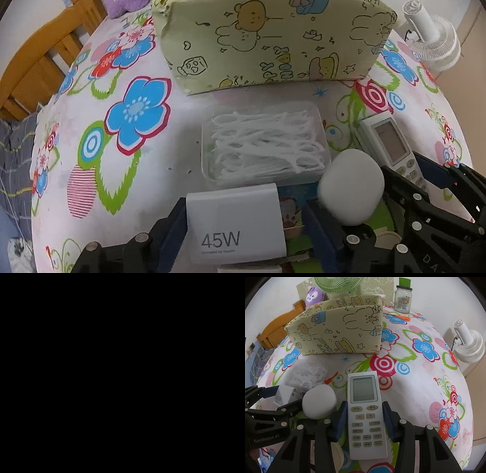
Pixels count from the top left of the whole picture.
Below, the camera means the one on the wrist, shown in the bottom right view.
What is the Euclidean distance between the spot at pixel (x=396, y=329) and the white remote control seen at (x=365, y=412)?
about 24.2cm
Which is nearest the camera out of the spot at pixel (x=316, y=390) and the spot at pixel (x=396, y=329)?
the spot at pixel (x=316, y=390)
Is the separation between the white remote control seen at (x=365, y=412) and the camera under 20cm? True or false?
true
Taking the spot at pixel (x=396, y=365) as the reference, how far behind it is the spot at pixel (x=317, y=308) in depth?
about 2.8cm
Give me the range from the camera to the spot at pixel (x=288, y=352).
about 22.6cm
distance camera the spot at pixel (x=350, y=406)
about 11.3cm
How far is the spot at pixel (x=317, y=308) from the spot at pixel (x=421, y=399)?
about 35.2cm
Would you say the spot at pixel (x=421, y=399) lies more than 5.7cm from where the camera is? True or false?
true
